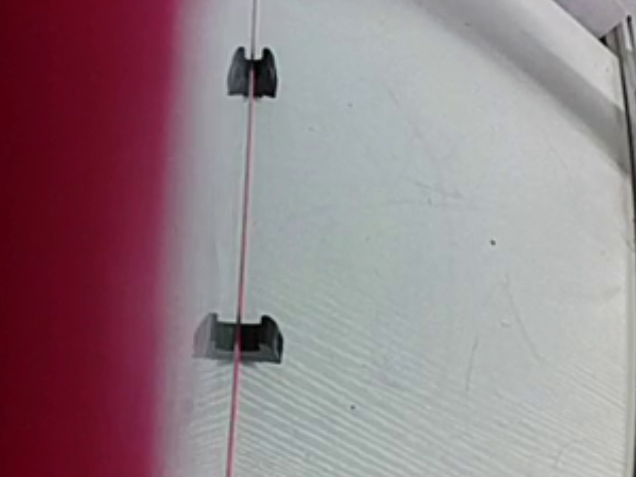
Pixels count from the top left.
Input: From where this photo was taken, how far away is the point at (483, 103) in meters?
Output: 0.539
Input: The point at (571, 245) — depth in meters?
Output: 0.523
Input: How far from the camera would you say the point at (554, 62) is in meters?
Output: 0.639
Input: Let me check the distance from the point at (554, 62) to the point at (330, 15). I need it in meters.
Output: 0.263
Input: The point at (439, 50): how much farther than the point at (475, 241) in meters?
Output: 0.075
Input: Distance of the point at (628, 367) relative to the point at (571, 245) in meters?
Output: 0.101
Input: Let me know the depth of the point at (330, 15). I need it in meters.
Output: 0.484
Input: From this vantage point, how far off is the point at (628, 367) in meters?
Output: 0.506
